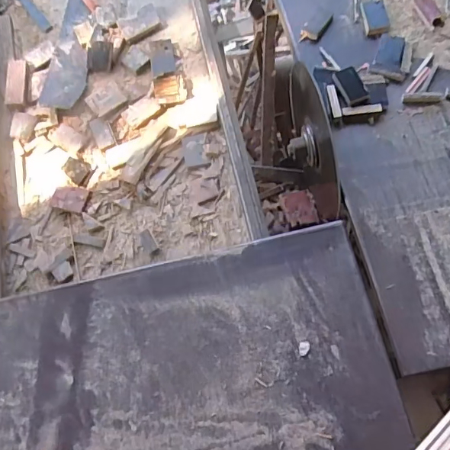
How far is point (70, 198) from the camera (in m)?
0.867
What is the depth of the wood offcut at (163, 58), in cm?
95.6
